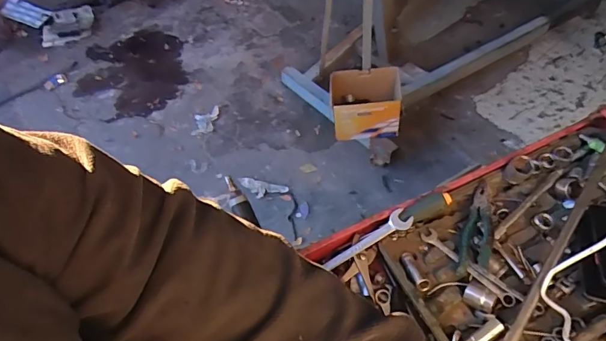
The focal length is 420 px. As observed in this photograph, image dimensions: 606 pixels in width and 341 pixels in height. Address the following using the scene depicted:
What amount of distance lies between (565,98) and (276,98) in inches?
52.38

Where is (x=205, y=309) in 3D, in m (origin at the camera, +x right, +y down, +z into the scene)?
(-0.068, 0.098, 0.297)

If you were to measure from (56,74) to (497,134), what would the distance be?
2204 millimetres

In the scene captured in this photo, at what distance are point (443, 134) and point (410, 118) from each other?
0.163 m

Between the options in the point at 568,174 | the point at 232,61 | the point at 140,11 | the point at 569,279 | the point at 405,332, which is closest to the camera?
the point at 405,332

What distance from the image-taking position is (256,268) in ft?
1.005

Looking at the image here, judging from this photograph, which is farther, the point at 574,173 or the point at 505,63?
the point at 505,63

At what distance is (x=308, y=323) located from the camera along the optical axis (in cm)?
30.8

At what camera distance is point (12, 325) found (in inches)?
7.65

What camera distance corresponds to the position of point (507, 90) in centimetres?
194.3

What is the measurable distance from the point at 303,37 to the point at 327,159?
0.851 meters

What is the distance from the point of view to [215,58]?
2.264 m

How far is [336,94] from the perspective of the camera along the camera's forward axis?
5.685 feet

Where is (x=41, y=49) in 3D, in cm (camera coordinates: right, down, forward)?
(-141.3, -65.3, 229.0)

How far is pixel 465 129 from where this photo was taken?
5.939 ft

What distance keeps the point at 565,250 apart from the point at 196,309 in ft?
2.183

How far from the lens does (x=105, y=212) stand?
0.267 m

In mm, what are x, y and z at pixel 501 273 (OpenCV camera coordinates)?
(329, 171, 698)

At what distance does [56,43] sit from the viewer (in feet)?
7.573

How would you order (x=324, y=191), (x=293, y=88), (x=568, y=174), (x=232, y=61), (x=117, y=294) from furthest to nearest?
(x=232, y=61) > (x=293, y=88) > (x=324, y=191) > (x=568, y=174) > (x=117, y=294)

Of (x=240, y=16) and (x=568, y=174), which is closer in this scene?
(x=568, y=174)

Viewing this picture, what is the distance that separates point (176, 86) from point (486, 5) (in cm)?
177.0

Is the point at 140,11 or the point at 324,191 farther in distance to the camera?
the point at 140,11
